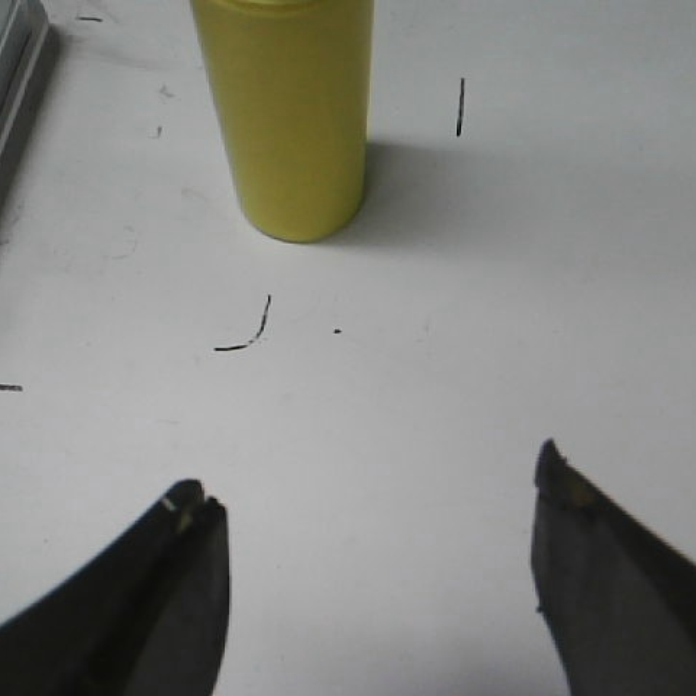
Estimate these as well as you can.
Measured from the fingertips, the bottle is 7.3 in away.
